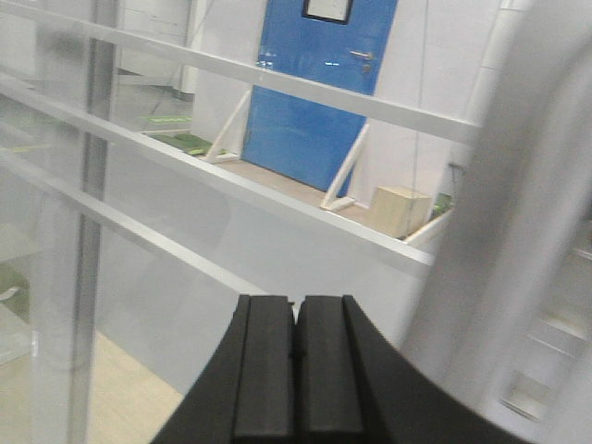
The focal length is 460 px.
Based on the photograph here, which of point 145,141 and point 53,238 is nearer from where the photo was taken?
point 145,141

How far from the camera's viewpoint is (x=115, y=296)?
16.56 inches

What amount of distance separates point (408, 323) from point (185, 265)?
179 mm

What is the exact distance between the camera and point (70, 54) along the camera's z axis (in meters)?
0.359

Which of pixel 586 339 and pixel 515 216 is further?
pixel 515 216

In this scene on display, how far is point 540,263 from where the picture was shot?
217 mm

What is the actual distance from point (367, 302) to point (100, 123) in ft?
0.785

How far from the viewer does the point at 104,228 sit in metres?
0.377

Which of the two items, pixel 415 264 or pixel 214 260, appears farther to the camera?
pixel 214 260

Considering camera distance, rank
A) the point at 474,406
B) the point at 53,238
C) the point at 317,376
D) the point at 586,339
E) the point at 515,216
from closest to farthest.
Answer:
the point at 317,376
the point at 586,339
the point at 515,216
the point at 474,406
the point at 53,238

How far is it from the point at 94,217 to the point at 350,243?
22.3 cm

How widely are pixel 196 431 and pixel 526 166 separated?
0.198 m

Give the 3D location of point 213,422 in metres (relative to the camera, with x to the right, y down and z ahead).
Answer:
(-0.013, 0.035, 0.074)

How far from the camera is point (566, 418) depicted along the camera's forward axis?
0.205 metres

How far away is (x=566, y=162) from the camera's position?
21.3cm

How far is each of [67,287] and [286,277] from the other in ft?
0.828

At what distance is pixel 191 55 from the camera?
328mm

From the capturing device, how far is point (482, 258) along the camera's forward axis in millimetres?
226

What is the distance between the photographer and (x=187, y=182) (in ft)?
1.065

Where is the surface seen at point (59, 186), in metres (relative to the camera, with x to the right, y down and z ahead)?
(-0.195, -0.018, 0.380)

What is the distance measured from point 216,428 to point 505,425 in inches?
8.53

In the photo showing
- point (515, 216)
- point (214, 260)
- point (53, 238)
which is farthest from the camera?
point (53, 238)

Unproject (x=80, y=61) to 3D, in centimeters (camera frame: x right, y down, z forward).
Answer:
(-16.6, -11.3, 35.3)
